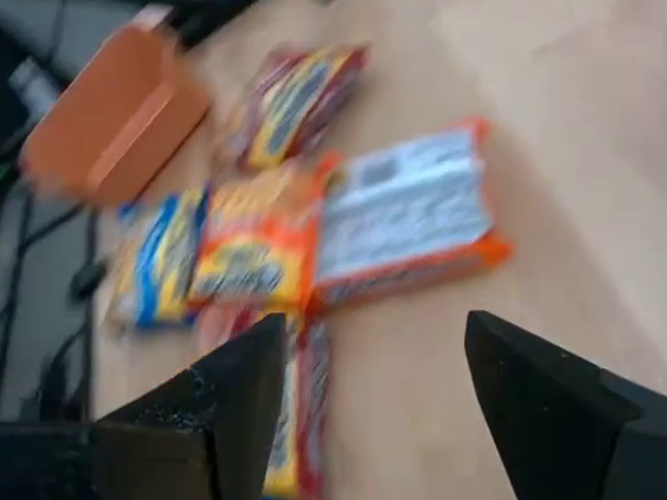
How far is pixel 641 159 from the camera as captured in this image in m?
0.272

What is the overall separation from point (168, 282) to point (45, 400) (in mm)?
143

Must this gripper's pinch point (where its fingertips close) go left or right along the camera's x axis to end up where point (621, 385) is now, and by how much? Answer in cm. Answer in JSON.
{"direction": "right", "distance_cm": 3.4}

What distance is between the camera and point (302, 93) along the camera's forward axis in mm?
382

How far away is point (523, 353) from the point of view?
80 millimetres

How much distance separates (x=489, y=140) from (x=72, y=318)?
1.501ft

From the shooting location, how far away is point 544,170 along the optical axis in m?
0.297

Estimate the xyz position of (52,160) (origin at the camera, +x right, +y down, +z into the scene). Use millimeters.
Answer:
(-322, -102, 507)

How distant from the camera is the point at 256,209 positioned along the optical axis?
0.346 metres

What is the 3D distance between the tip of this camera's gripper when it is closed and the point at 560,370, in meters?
0.046

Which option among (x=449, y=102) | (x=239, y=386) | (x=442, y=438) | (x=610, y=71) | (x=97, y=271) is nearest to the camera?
(x=239, y=386)

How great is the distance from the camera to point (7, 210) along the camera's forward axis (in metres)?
2.583

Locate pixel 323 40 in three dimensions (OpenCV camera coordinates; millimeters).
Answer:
(-11, -214, 459)

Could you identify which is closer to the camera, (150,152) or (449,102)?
(449,102)

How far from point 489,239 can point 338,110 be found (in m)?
0.203

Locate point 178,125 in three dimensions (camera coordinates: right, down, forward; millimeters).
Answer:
(-167, -134, 481)

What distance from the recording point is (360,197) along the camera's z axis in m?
0.317

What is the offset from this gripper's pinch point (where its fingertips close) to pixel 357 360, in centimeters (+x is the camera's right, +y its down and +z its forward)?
(0.7, 5.6, 19.5)

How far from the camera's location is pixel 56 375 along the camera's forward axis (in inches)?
15.75

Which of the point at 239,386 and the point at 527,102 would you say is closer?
the point at 239,386

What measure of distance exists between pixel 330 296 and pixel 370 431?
9.0cm

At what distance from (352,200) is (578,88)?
173mm

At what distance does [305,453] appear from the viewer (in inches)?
10.41

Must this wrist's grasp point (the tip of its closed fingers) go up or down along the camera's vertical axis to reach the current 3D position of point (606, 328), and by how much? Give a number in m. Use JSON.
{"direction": "down", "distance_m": 0.024}

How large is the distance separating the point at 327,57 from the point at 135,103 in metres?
0.289

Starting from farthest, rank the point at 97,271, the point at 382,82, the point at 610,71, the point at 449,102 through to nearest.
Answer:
the point at 97,271, the point at 382,82, the point at 449,102, the point at 610,71
